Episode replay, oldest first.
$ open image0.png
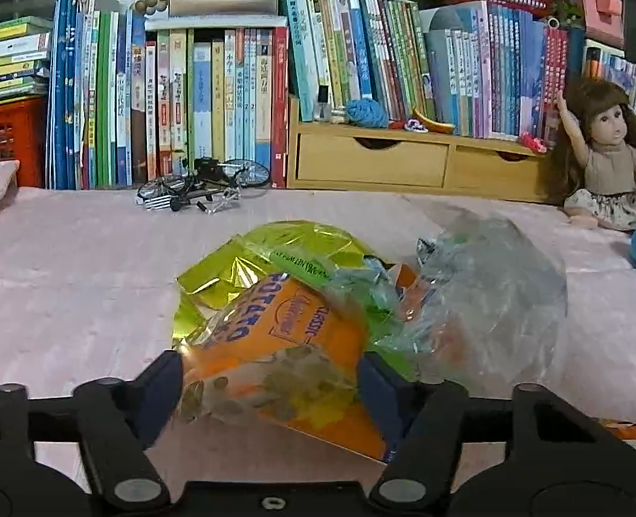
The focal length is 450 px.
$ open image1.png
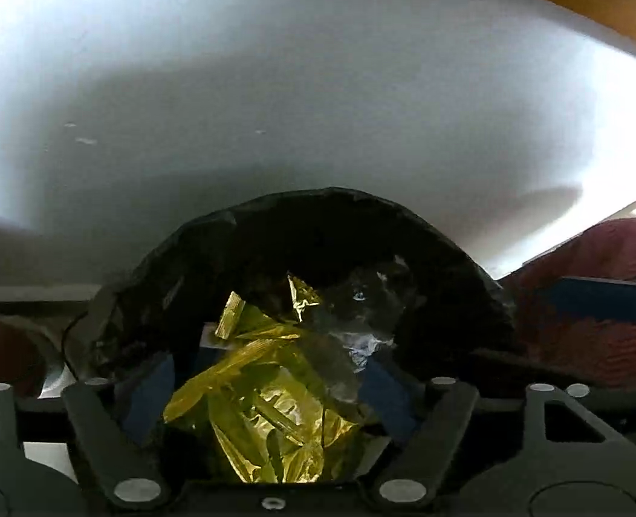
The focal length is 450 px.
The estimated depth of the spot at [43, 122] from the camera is 23.3 cm.
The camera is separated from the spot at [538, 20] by 20.9 cm.
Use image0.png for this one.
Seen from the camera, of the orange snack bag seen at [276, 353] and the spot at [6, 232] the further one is the spot at [6, 232].
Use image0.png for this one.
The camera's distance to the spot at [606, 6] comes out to 60.4 cm.
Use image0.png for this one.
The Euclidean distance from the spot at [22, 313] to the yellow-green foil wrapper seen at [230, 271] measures 16.6 cm.
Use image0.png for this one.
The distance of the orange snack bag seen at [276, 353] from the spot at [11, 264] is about 30.6 cm.
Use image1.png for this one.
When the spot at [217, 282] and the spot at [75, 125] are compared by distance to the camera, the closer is the spot at [75, 125].
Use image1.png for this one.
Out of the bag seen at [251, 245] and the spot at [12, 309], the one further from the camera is the spot at [12, 309].
